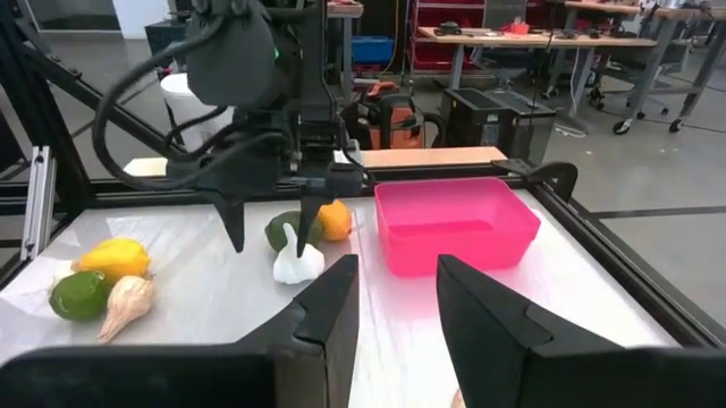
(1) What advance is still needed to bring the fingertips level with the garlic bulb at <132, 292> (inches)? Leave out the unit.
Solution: 8.4
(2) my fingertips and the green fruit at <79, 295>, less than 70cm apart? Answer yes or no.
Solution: yes
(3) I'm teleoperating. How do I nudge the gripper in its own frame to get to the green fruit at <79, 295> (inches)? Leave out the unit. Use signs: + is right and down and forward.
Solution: [-11.5, 6.0, 8.2]
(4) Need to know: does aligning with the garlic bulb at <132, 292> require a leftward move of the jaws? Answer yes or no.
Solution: yes
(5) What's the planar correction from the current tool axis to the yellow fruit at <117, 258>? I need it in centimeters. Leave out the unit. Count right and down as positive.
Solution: [-28.5, 14.0]
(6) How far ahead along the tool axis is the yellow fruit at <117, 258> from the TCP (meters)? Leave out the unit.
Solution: 0.259
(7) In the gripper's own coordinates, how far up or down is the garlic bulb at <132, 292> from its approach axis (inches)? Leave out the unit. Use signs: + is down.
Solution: 6.0
